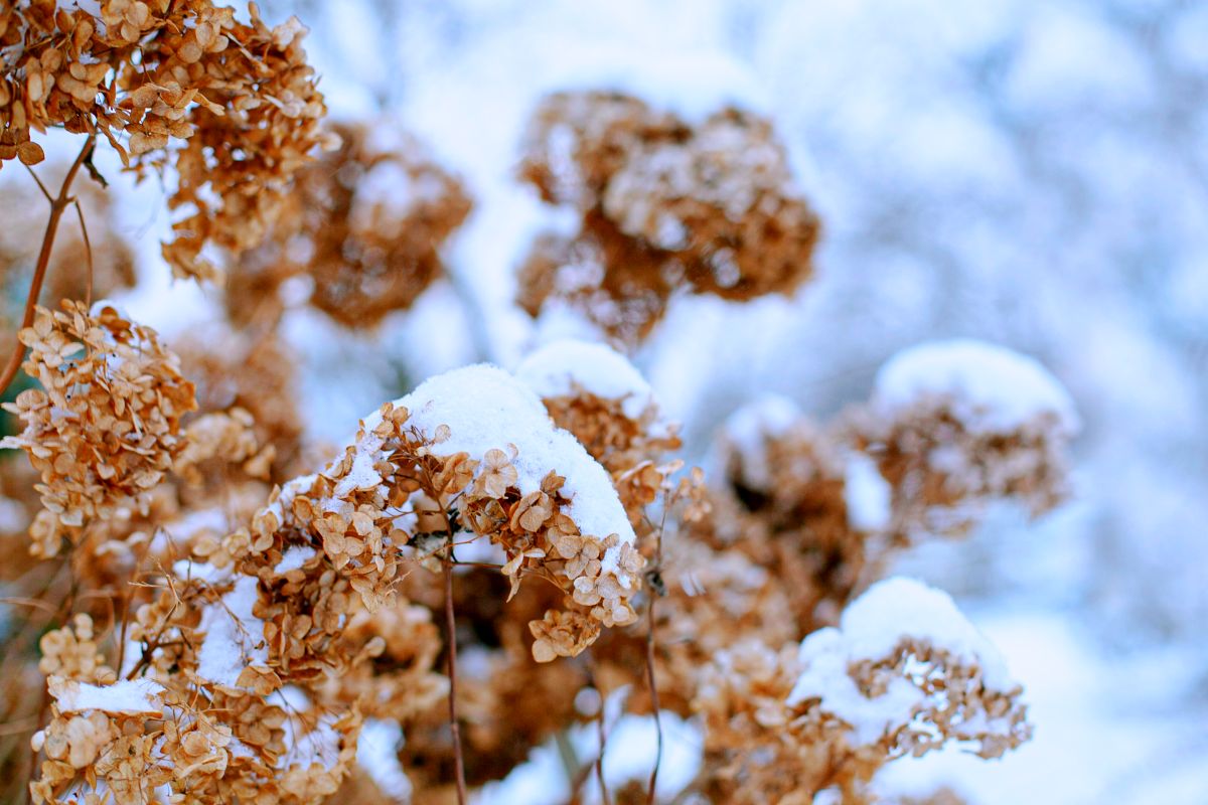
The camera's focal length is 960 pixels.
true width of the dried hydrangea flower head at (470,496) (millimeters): 120
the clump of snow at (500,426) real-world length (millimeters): 94
